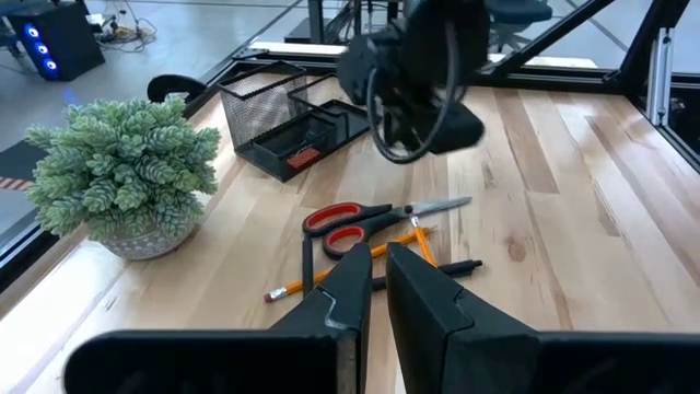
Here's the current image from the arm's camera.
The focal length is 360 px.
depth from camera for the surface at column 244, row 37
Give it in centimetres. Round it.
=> 345 cm
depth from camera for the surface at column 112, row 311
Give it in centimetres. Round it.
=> 30 cm
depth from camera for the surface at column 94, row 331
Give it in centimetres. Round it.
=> 29 cm
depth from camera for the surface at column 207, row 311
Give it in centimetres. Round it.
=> 30 cm
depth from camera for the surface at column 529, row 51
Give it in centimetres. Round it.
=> 61 cm
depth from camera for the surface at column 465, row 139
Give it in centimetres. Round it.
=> 32 cm
